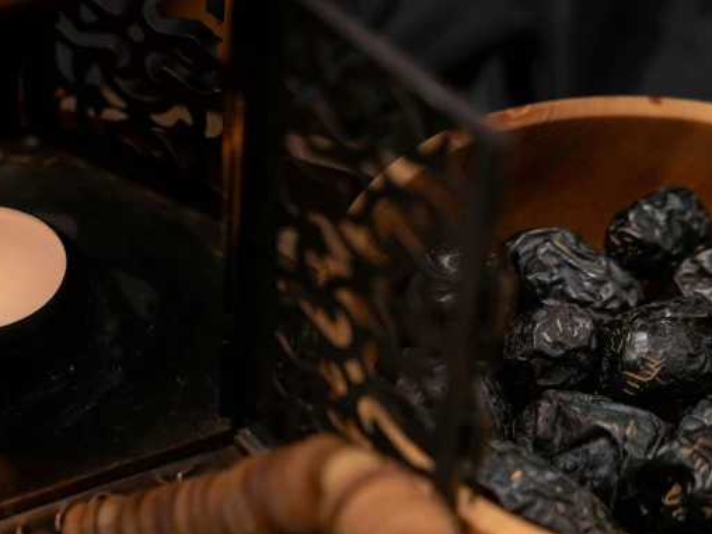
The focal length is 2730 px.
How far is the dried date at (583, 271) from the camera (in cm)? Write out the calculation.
Endpoints: (516, 273), (639, 282)
Actual size ≈ 2.4 cm
Apparent size = sqrt((639 - 516)^2 + (282 - 273)^2) = 123 px
Distance = focal length * actual size / apparent size = 2730 * 2.4 / 123 = 53.3 cm
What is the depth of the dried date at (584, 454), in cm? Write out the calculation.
Endpoints: (542, 393), (640, 461)
Actual size ≈ 2.2 cm
Apparent size = sqrt((640 - 542)^2 + (461 - 393)^2) = 119 px
Distance = focal length * actual size / apparent size = 2730 * 2.2 / 119 = 50.5 cm
